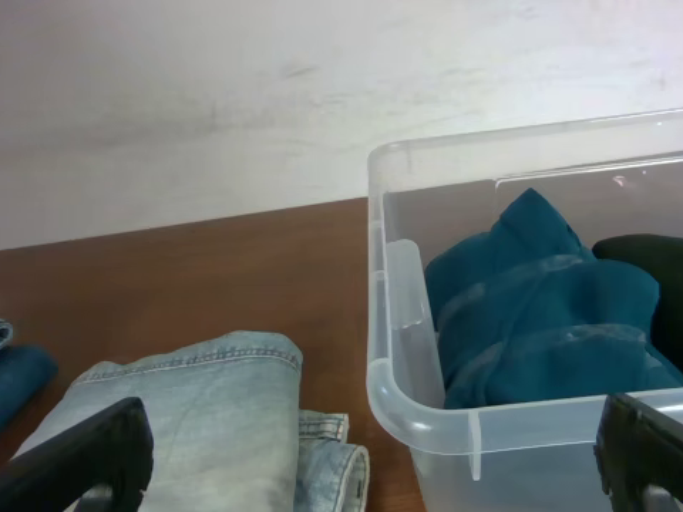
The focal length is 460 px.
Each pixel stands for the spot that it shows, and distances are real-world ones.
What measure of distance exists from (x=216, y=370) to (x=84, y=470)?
22.4 cm

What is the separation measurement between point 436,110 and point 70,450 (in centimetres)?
55.9

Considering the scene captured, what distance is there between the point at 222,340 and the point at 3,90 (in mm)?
472

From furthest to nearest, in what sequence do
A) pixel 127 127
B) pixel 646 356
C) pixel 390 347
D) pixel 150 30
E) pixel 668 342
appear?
1. pixel 127 127
2. pixel 150 30
3. pixel 668 342
4. pixel 646 356
5. pixel 390 347

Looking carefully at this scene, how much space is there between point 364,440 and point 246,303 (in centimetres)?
20.3

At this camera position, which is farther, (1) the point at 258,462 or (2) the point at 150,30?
(2) the point at 150,30

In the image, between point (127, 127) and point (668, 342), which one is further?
point (127, 127)

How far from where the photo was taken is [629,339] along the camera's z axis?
9.15 inches

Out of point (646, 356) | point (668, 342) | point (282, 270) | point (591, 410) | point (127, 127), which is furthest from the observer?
point (127, 127)

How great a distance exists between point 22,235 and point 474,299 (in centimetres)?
62.6

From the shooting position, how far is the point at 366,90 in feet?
1.826

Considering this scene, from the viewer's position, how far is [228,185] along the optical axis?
2.016 ft

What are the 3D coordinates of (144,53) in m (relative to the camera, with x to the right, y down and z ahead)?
(-0.222, -0.230, 0.541)

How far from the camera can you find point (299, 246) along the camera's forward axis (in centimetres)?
53.3

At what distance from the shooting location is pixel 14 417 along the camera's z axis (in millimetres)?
358

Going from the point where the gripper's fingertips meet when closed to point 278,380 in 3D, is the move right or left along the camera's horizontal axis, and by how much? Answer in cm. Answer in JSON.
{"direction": "left", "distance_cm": 4.4}

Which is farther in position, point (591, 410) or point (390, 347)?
point (390, 347)

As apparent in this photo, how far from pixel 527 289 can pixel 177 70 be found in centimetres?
47.1

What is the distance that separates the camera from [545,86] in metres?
0.551

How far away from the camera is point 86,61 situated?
0.547 m

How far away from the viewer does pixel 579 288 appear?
266mm

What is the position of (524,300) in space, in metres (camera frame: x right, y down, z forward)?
(0.111, 0.027, 0.272)

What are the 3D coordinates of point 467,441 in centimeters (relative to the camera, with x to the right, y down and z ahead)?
(3.6, 5.4, 13.0)

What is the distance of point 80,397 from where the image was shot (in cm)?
31.6

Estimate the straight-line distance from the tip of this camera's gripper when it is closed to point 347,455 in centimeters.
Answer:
17.1

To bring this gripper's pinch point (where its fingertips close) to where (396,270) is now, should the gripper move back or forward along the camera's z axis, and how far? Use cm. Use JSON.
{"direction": "forward", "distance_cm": 11.5}

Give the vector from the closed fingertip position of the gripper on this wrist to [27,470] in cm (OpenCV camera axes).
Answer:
(-5.1, -0.4, -2.7)
